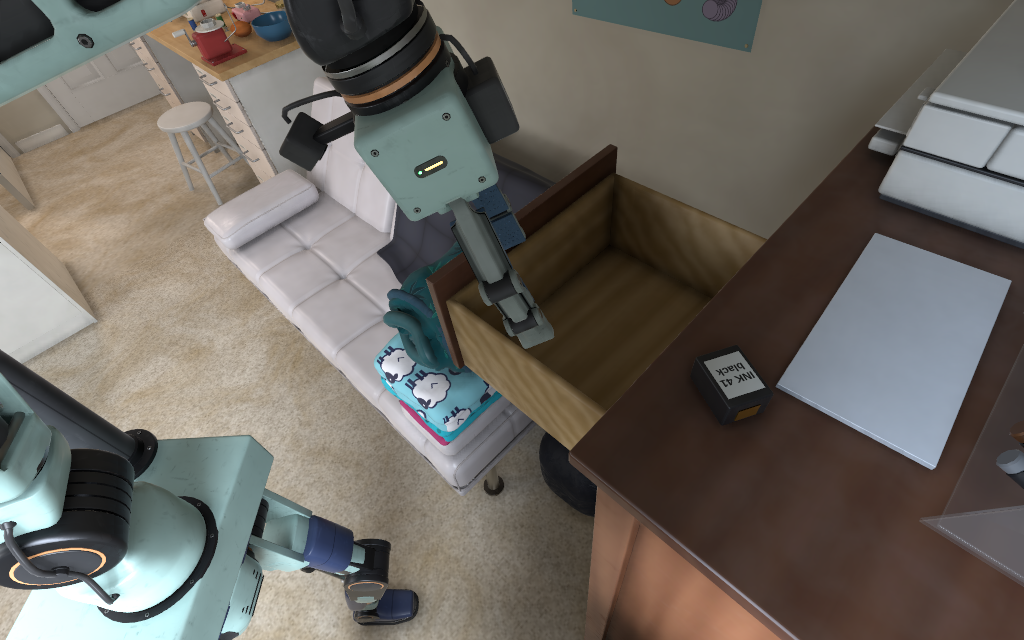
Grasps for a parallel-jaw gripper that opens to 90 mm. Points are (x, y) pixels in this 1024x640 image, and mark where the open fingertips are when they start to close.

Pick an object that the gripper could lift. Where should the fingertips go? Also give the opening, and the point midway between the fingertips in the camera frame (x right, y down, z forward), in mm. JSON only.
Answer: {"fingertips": [[704, 351], [781, 421]], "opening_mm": 89, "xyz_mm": [206, 58, 456]}

